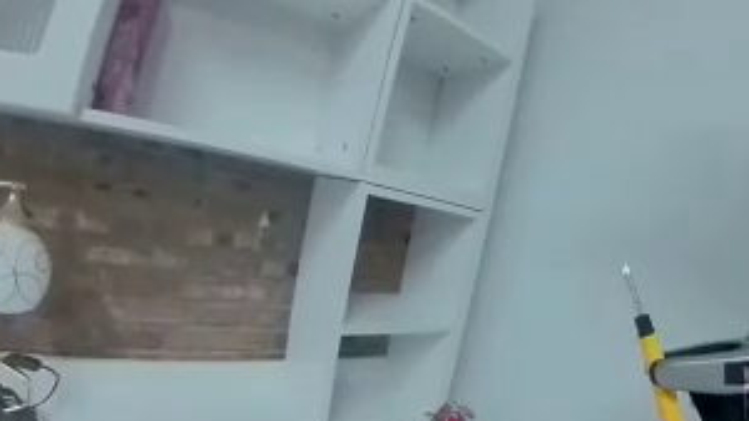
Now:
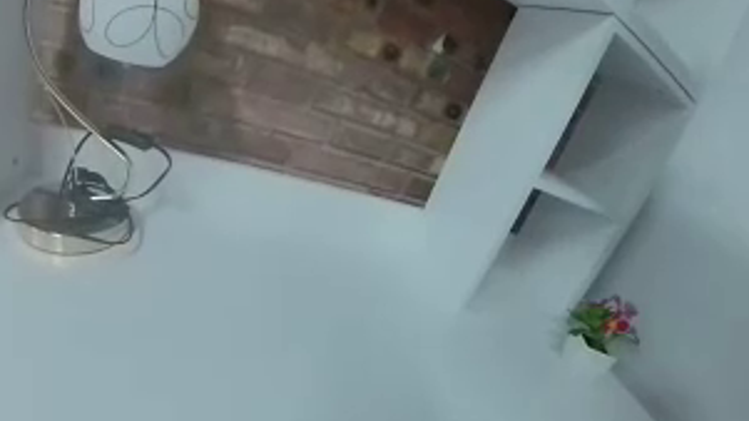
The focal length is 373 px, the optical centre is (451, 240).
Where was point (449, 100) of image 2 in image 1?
[288, 261]
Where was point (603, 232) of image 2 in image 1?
[445, 341]
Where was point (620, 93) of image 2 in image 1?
[432, 215]
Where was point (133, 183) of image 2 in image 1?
[34, 394]
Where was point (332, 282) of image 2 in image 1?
out of view
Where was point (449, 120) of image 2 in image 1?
[291, 278]
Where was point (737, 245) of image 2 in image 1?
[572, 316]
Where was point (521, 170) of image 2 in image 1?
[330, 322]
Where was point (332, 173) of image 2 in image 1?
[202, 346]
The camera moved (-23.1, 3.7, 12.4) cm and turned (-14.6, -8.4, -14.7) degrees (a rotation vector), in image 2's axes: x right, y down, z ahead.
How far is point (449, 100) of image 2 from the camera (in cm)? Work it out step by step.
Match in image 1: (288, 261)
Lens distortion: too large to triangulate
Estimated depth ~ 75.0 cm
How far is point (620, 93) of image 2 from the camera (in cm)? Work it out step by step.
Match in image 1: (432, 215)
Lens distortion: too large to triangulate
Estimated depth ~ 72.4 cm
